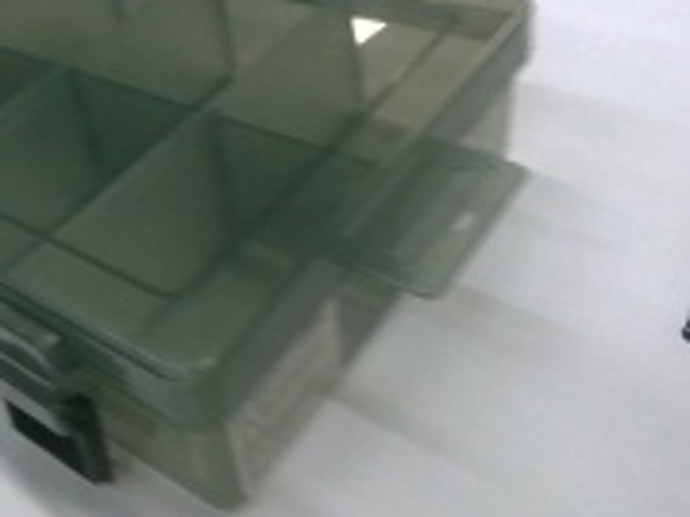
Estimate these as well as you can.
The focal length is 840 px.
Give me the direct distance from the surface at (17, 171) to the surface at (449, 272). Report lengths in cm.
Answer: 10.0
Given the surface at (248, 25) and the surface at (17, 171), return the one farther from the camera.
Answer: surface at (248, 25)
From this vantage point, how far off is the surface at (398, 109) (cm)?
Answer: 18.2
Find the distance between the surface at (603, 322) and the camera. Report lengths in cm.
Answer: 19.5
